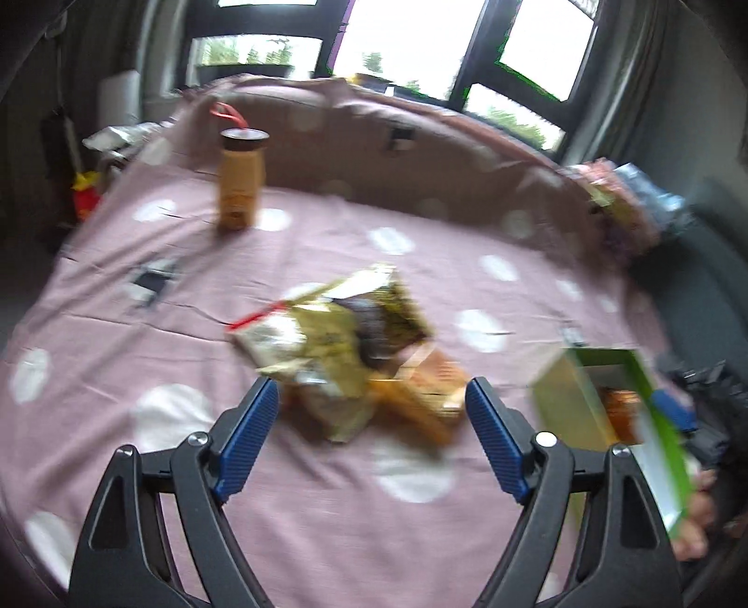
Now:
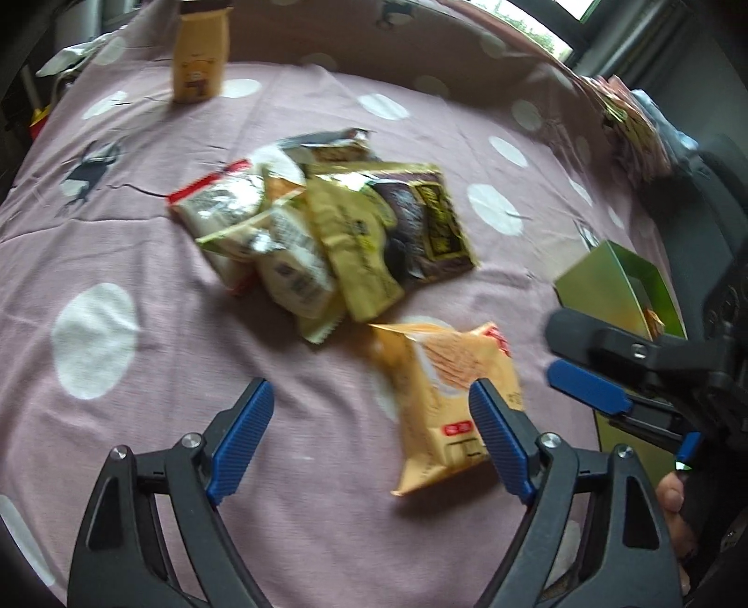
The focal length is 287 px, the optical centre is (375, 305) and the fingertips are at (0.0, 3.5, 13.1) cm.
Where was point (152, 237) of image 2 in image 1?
[217, 357]
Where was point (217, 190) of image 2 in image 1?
[268, 328]
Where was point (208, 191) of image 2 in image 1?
[261, 327]
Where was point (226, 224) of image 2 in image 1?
[277, 357]
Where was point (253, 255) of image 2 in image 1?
[298, 384]
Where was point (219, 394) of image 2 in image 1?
[271, 469]
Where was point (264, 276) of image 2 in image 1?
[305, 397]
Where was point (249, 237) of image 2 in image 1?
[296, 372]
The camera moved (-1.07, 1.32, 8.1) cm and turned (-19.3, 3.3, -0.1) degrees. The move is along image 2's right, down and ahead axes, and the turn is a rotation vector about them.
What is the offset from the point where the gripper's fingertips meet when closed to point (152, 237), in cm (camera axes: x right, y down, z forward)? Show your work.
Same point in image 1: (217, 357)
Lens distortion: too large to triangulate
Depth ~ 14.1 cm
Right of the camera ~ -14.5 cm
Down from the camera ~ -4.4 cm
Offset = (right, down, depth) - fingertips = (-14.5, -4.4, 14.1) - (0.0, 3.5, 13.1) = (-14.5, -7.9, 1.0) cm
Would the fingertips close on that exact spot? no
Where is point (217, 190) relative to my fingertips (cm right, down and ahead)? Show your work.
Same point in image 1: (268, 328)
Lens distortion: too large to triangulate
Depth ~ 16.3 cm
Right of the camera ~ -10.8 cm
Down from the camera ~ -7.9 cm
Offset = (right, down, depth) - fingertips = (-10.8, -7.9, 16.3) - (0.0, 3.5, 13.1) = (-10.8, -11.4, 3.2) cm
Would the fingertips close on that exact spot? no
